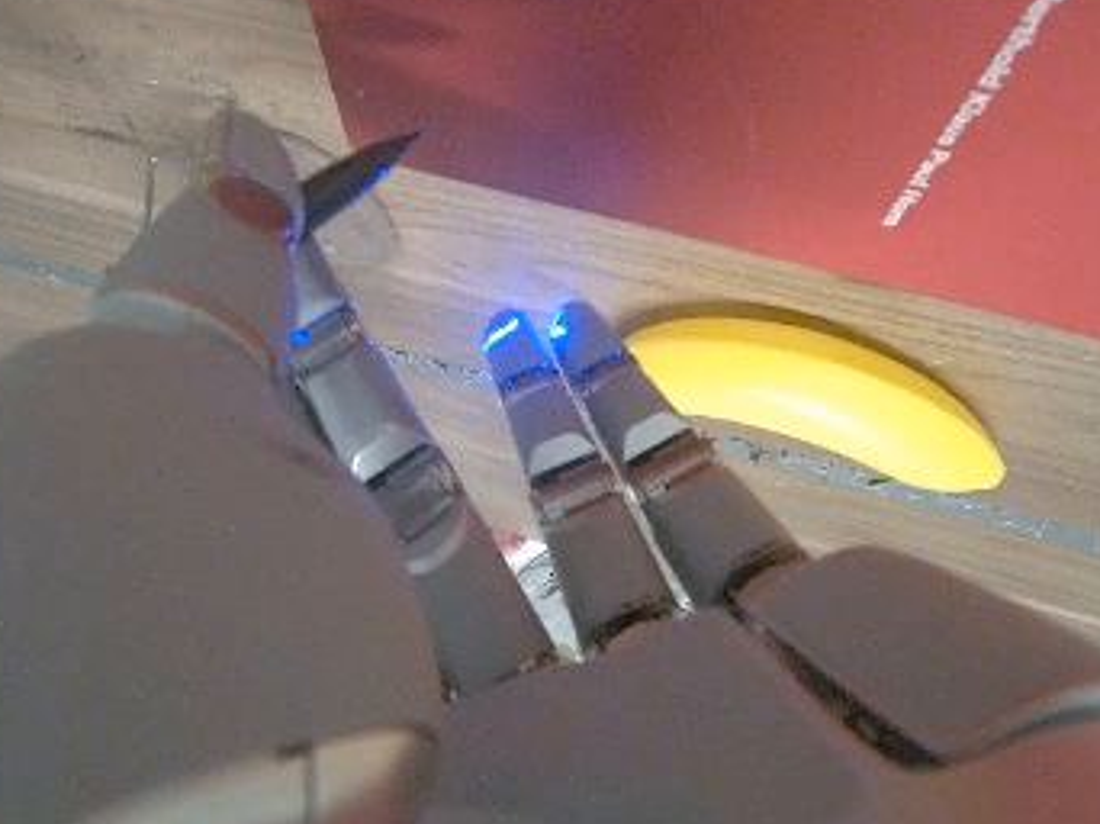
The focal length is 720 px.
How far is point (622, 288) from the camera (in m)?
0.27
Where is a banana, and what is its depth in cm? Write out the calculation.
Pixel: (757, 371)
Opposite edges: (633, 335), (995, 449)
Size in pixels = √((995 − 633)² + (449 − 335)²) = 380 px
True size ≈ 13.9 cm
Distance from the camera = focal length × true size / size in pixels = 720 × 13.9 / 380 = 26.3 cm
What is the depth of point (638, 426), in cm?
13.7
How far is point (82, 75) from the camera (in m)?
0.25
